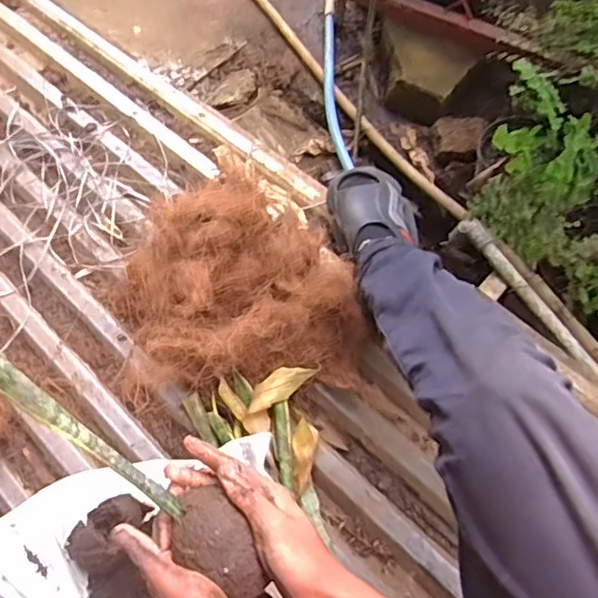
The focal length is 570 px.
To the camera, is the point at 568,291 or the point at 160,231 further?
the point at 568,291

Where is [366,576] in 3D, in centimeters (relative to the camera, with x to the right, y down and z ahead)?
(8.0, 34.5, 72.5)

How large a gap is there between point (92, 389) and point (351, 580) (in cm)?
52.0

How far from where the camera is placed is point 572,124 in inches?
34.84

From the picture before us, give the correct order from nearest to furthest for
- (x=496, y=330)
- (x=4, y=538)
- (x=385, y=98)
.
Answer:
(x=496, y=330), (x=4, y=538), (x=385, y=98)

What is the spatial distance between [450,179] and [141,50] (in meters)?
0.684

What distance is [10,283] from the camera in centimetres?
88.8

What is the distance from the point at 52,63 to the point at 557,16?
37.37 inches

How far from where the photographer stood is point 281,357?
803 mm

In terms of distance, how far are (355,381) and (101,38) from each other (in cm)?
92.2

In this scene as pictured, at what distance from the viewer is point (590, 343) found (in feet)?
2.964

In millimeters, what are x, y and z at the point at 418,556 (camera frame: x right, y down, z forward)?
(142, 317, 726)

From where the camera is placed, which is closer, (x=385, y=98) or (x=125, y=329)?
(x=125, y=329)

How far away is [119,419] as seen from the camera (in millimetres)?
791

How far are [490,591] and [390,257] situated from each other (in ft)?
1.308

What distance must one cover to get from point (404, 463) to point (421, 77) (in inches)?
28.32

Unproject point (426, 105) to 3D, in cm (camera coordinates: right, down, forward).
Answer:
(21.9, -34.3, 105.7)

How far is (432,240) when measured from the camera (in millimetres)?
1111

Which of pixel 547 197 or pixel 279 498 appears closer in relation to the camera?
pixel 279 498

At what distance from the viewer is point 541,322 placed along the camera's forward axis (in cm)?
91.7

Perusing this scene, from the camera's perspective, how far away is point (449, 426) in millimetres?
475

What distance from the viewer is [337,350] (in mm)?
809

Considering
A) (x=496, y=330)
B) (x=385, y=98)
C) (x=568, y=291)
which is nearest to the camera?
(x=496, y=330)
